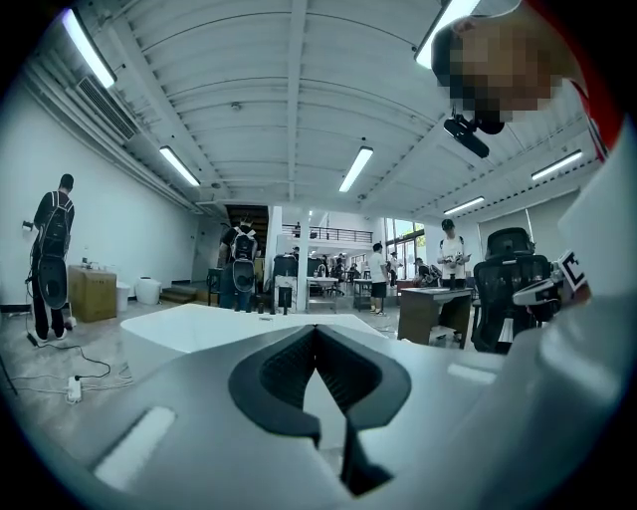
Operator: Checking: how far is the spot at (377, 279) from my camera right now?
[A] 3.26 meters [B] 5.43 meters [C] 1.96 meters
Robot: [A]
Operator: From the camera, how far is the tub seen at (199, 324)?
[A] 0.76 meters [B] 0.39 meters
Robot: [A]
Operator: What's the depth of the spot at (337, 218) in this frame?
[A] 1.82 meters [B] 2.96 meters [C] 1.11 meters [D] 4.84 meters
Robot: [D]
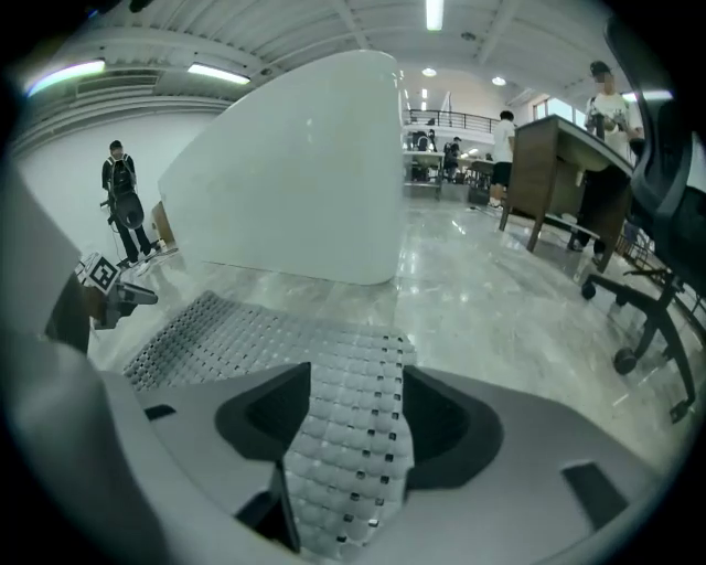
Operator: Checking: how far is the spot at (286, 285) from my camera right now?
[A] 0.51 meters [B] 0.15 meters [C] 0.28 meters [D] 0.08 meters
Robot: [A]
Operator: From the camera, how far is the spot at (223, 296)?
[A] 0.48 meters [B] 0.89 meters
Robot: [A]
Operator: What's the depth of the spot at (367, 163) in this frame?
[A] 0.31 meters [B] 0.51 meters
Robot: [A]
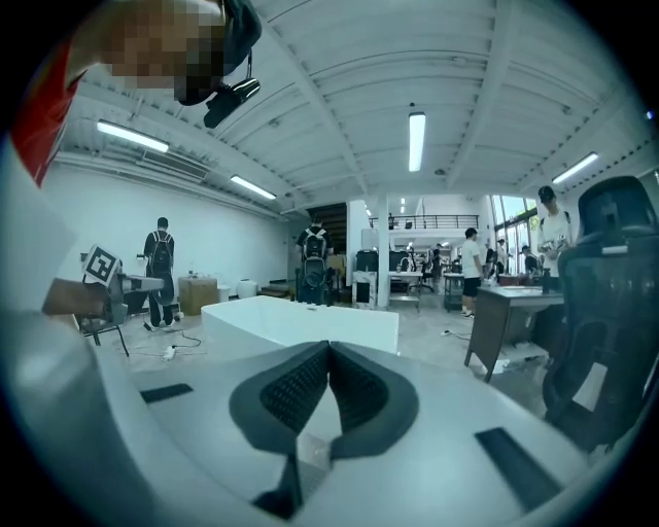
Operator: Checking: how far is the spot at (287, 195) from my camera right now?
[A] 1.76 meters [B] 3.47 meters [C] 0.89 meters [D] 6.86 meters
Robot: [B]
Operator: From the camera, how far is the spot at (242, 153)?
[A] 2.21 meters [B] 6.41 meters [C] 1.30 meters [D] 3.77 meters
Robot: [A]
Operator: What's the depth of the spot at (343, 279) in this frame?
[A] 1.57 meters [B] 4.19 meters [C] 2.56 meters
Robot: [B]
